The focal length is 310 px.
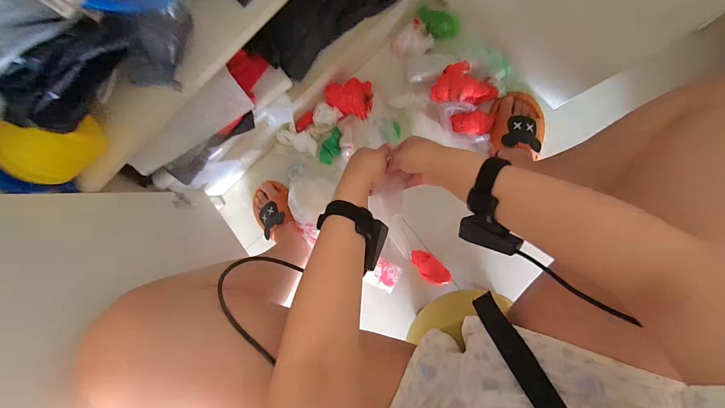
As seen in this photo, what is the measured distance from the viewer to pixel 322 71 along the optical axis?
734 mm

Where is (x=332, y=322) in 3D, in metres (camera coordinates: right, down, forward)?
(-0.029, 0.114, 0.301)

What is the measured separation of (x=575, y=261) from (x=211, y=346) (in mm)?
432

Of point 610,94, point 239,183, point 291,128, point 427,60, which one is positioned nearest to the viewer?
point 610,94

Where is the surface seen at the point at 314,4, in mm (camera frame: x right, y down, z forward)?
(-89, -373, 585)

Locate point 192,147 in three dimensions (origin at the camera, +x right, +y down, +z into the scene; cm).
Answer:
(-32.0, -10.6, 58.9)

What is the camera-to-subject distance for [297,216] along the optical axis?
702 millimetres

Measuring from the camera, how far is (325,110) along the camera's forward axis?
710 millimetres

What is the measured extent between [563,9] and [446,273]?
1.847 feet

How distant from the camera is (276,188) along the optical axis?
0.804m

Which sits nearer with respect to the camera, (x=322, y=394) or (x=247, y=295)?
(x=322, y=394)

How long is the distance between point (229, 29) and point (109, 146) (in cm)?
26.2

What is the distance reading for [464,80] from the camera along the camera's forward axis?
61.0 cm

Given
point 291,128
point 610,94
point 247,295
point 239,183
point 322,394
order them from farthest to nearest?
point 239,183, point 291,128, point 610,94, point 247,295, point 322,394

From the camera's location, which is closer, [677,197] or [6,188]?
[677,197]

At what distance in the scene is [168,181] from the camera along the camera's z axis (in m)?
0.631

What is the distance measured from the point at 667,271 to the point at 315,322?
284 millimetres

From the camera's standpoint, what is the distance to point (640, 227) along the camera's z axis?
0.247 meters

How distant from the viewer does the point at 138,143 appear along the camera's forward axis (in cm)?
51.9

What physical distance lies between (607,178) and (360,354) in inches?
13.28

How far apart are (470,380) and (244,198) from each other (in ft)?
2.296

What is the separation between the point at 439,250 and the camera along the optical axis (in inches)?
29.45

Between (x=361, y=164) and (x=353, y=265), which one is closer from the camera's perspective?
(x=353, y=265)
